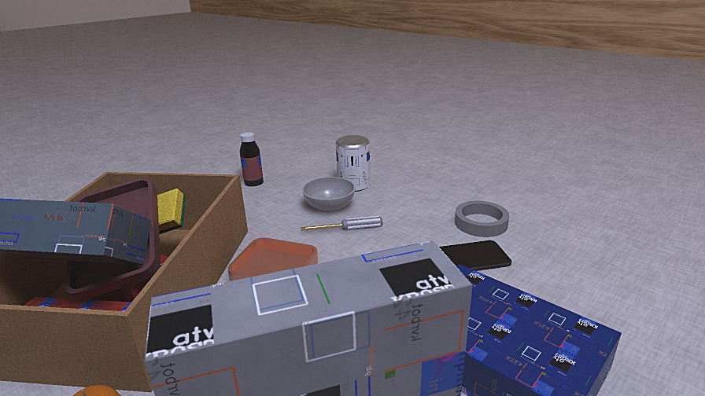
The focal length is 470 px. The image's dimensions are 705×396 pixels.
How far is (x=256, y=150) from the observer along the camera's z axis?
1.061 m

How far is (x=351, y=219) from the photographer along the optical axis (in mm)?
895

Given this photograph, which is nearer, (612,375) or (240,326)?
(240,326)

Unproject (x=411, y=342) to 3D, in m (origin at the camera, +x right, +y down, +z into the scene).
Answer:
(0.038, 0.092, 0.298)

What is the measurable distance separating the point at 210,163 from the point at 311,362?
1020 mm

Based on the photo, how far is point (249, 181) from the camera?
1083 mm

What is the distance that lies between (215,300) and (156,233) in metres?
0.468

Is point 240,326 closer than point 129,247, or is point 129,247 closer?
point 240,326

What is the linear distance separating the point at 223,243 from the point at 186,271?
13.5 cm

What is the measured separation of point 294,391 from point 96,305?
0.496 m

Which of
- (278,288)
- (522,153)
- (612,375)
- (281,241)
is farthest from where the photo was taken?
(522,153)

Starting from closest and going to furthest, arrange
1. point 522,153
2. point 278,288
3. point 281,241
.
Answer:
point 278,288
point 281,241
point 522,153

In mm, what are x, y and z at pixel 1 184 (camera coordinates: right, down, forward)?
(-854, -33, 1143)

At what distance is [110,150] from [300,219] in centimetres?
72.1

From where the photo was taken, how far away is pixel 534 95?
5.620ft

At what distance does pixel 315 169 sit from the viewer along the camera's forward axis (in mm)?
1168

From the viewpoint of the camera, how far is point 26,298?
696 millimetres

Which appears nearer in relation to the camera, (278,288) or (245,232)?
(278,288)

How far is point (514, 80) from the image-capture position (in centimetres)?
192.3

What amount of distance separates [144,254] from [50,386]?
0.637 feet

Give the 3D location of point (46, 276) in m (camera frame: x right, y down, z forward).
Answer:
(-0.478, 0.122, 0.733)

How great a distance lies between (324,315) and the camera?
10.61 inches

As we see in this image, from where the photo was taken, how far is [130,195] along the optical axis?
77.1 cm
